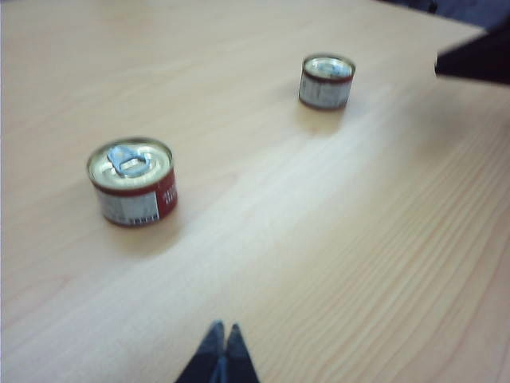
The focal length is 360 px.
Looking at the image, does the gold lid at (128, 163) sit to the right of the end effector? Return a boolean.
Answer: false
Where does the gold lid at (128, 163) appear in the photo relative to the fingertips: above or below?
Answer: above
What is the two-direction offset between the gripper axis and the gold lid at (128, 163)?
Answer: 8.0 centimetres left; 2.0 centimetres down
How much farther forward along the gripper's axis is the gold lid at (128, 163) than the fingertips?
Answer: about 15.3 centimetres
